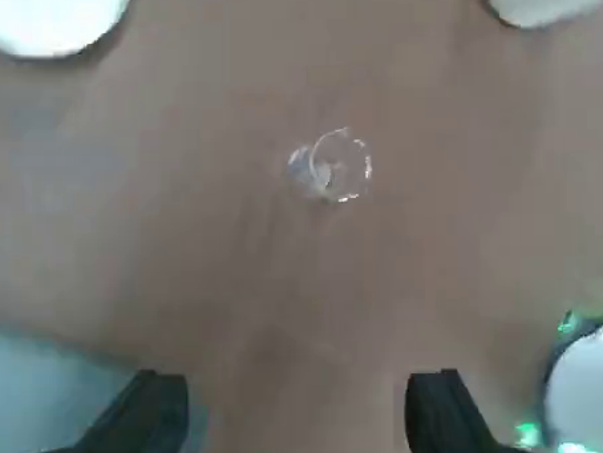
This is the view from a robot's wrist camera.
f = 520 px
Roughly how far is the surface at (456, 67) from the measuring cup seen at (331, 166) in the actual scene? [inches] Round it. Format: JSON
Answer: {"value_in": 8}
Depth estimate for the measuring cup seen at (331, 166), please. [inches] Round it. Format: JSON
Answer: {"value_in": 20}
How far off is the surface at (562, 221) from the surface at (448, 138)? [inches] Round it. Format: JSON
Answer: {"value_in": 8}
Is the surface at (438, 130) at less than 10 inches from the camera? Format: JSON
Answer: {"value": false}
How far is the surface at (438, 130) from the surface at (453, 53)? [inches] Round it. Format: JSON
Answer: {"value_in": 4}
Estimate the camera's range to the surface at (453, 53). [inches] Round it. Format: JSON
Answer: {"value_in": 22}
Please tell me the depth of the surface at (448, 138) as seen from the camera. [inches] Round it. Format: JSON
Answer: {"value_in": 22}
